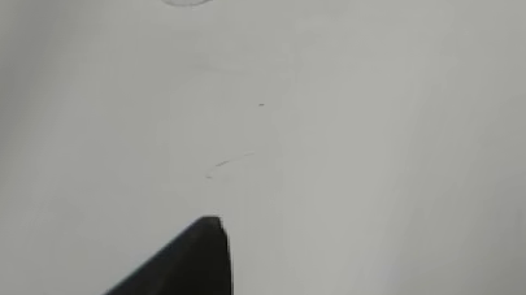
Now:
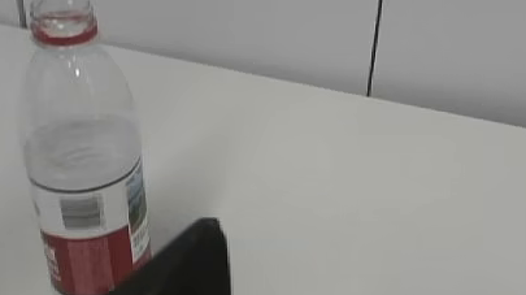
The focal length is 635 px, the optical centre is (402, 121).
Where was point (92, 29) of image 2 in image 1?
out of view
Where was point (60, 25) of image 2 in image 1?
out of view
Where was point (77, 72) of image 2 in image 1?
out of view
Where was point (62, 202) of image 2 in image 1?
out of view
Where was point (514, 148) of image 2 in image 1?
out of view
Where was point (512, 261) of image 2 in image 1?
out of view
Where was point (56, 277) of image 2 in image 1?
out of view
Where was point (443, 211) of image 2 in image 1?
out of view
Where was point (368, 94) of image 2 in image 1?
out of view
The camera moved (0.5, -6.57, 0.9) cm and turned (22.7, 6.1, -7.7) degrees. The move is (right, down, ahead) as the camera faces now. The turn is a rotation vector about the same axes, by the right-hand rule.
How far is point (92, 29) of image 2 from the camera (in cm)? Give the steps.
Match in image 1: out of view, so can't triangulate
Depth ≈ 33.6 cm
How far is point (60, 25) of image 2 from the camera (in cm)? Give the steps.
Match in image 1: out of view, so can't triangulate
Depth ≈ 32.4 cm
